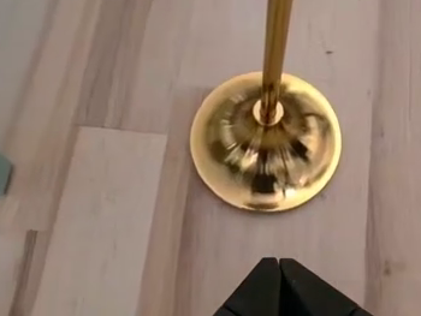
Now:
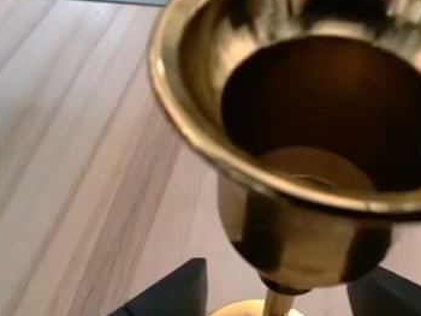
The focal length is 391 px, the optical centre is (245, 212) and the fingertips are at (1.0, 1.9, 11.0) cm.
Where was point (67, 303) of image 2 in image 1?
[77, 85]
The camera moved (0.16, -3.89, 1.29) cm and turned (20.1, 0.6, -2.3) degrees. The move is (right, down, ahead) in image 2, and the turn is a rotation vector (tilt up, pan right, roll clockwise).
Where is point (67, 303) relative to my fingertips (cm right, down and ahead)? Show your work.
In image 1: (77, 85)
Lens distortion: small
Without the rotation = (77, 85) rotated by (-20.1, -0.6, 2.3) degrees = (83, 220)
Shift in y = 220 - 303 = -83 px
Pixels from centre = 220 - 212 = 8 px
Depth = (focal length · move down - pixels from centre · move ahead) / shift = (391 · (-3.89) - 8 · 1.29) / (-83) = (-1520.99 - 10.32) / (-83) = -1531.31 / (-83) = 18.4 cm
Right of the camera = (x - centre x) · depth / focal length = (67 - 245) · 18.4 / 391 = -8.4 cm
Down from the camera = (y - centre y) · depth / focal length = (303 - 212) · 18.4 / 391 = 4.3 cm
From the fingertips = (right, down, depth) - fingertips = (-8.4, 4.3, 18.4) - (1.0, 1.9, 11.0) = (-9.4, 2.4, 7.4) cm
Between the fingers? no
